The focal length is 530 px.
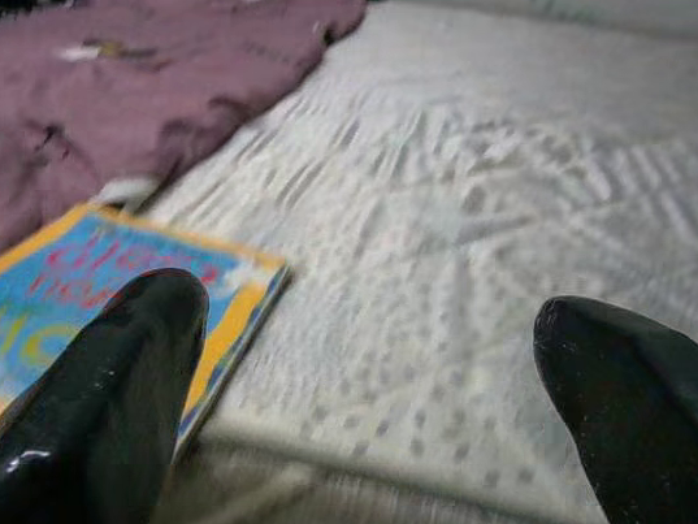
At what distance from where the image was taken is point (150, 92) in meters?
0.561

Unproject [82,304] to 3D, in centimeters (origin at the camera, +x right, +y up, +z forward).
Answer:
(-15.4, -2.5, 30.0)

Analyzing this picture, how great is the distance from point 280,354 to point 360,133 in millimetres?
355

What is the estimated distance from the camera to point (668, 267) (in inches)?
16.44

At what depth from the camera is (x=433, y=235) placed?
425 mm

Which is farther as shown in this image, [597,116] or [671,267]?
[597,116]

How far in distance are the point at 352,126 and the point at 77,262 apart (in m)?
0.362

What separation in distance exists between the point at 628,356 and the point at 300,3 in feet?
3.497

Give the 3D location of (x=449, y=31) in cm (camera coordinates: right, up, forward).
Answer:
(20.1, 46.5, 107.9)

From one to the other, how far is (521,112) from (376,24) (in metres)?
0.504

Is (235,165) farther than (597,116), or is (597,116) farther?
(597,116)

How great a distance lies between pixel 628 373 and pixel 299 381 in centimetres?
23.1

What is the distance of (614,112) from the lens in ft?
2.419

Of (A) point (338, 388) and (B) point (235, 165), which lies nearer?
(A) point (338, 388)

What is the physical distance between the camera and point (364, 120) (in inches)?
24.63

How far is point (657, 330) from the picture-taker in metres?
0.077

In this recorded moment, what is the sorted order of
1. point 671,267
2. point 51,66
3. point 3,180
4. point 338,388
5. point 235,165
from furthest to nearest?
point 51,66 → point 235,165 → point 671,267 → point 3,180 → point 338,388

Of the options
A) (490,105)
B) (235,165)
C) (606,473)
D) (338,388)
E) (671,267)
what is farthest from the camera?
(490,105)

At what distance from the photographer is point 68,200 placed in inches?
15.25

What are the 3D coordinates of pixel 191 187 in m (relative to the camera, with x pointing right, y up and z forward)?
(-0.138, 0.065, 0.460)

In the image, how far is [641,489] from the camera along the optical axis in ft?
0.227

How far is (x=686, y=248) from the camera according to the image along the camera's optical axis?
44.6 centimetres

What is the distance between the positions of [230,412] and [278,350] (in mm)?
51
